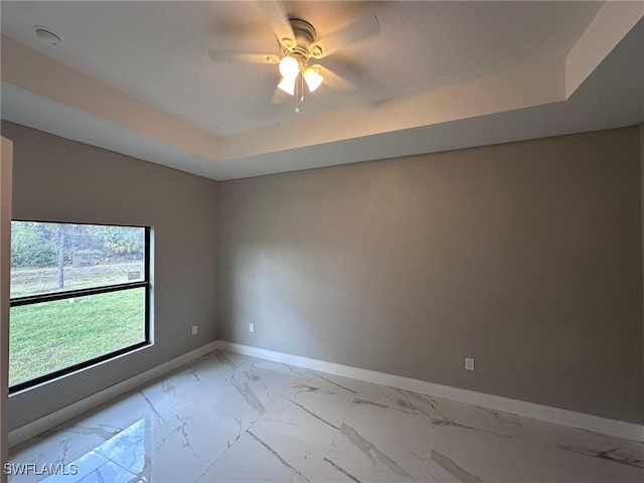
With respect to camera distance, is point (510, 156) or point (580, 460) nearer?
point (580, 460)

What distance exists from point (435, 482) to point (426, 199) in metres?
2.29

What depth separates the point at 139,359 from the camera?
298cm

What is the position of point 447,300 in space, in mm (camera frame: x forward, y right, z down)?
(2730, 1259, 592)

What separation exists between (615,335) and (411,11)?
9.34ft

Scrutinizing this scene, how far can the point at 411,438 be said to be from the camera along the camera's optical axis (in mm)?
2170

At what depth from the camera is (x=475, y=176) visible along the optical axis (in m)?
2.63

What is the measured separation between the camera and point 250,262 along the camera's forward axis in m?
3.77

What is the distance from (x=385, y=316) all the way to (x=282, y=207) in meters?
1.85

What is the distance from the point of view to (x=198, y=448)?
6.70ft

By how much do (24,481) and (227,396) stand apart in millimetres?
1375

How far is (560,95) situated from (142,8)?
259 cm

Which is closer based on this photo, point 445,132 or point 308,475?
point 308,475

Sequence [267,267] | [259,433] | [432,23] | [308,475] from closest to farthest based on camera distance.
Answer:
[432,23] < [308,475] < [259,433] < [267,267]

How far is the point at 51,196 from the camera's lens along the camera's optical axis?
2.30 metres

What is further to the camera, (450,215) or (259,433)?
(450,215)

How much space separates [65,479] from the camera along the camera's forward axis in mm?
1775

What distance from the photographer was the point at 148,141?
2.50 m

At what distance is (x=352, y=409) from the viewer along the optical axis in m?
2.54

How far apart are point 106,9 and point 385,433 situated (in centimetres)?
334

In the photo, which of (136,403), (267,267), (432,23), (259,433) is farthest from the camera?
(267,267)

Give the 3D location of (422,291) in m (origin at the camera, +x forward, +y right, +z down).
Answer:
(2.83, 1.04, 0.52)

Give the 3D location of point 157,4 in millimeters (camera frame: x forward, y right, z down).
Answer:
(1397, -846, -1219)
